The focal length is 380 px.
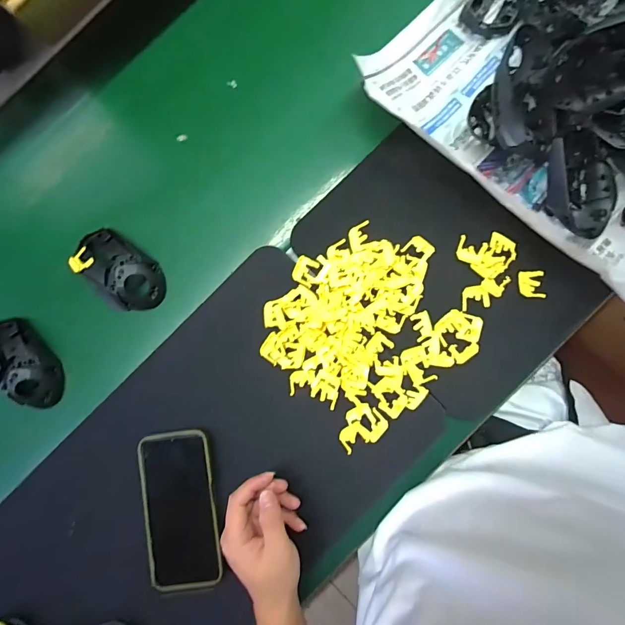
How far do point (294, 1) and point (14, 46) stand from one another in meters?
0.364

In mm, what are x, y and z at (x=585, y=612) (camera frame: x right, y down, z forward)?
(146, 161, 203)

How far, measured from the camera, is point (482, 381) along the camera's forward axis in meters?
0.426

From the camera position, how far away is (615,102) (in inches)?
14.65

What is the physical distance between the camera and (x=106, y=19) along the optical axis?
0.532 meters

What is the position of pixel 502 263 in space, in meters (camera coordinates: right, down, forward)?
(0.211, -0.055, 0.420)

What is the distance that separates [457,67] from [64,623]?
768 millimetres

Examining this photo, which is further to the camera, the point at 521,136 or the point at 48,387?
the point at 48,387

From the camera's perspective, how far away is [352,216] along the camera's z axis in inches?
17.67

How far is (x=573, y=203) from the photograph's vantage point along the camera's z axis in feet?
1.407

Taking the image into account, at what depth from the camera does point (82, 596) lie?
424mm

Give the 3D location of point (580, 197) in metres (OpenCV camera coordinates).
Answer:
(0.302, -0.130, 0.428)

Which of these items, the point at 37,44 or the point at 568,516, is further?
the point at 37,44

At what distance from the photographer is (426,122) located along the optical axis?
425mm

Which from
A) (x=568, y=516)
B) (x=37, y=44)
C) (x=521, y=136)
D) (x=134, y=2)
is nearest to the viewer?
(x=568, y=516)

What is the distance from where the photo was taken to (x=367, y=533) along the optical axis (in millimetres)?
416

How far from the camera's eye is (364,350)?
42.1 centimetres

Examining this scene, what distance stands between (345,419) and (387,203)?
0.253 m

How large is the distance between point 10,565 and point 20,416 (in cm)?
18.8

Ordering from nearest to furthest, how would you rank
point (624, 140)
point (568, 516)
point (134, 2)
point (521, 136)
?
point (568, 516) → point (521, 136) → point (624, 140) → point (134, 2)

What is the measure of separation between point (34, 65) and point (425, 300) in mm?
572

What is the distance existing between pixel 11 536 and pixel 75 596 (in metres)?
0.099

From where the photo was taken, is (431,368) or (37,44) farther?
(37,44)
